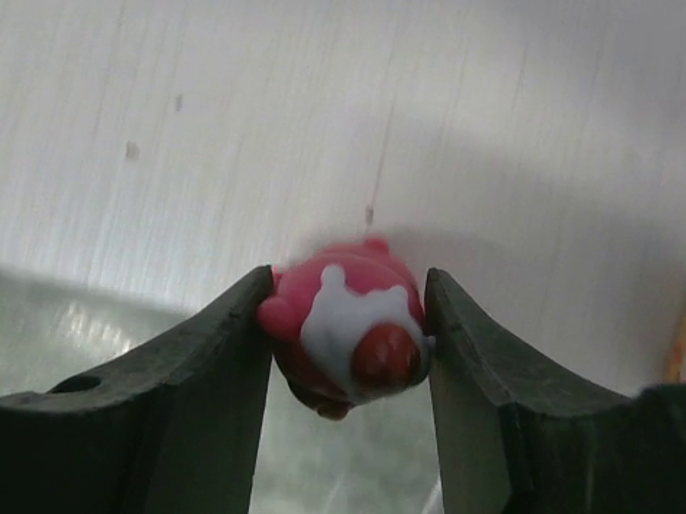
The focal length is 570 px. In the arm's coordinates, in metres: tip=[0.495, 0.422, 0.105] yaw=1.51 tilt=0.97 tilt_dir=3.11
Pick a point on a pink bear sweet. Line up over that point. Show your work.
Pink bear sweet: pixel (340, 316)
Spot straight below the gripper: (349, 283)
Error right in the image ≈ 0.001 m
Error up in the image ≈ -0.006 m
Image right, in the arm's axes = (cos(yaw), sin(yaw)) = (cos(1.51), sin(1.51)) = (0.061, 0.998)
Image up, in the arm's axes = (-sin(yaw), cos(yaw)) = (-0.998, 0.061)
Move = error right × image right + error up × image up = 0.001 × (0.061, 0.998) + (-0.006) × (-0.998, 0.061) = (0.006, 0.001) m
New position = tip + move = (0.495, 0.422) + (0.006, 0.001) = (0.501, 0.423) m
Length of the move = √(0.006² + 0.001²) = 0.006 m
Lined up before the move (within 0.02 m)? 0.006 < 0.02, so yes
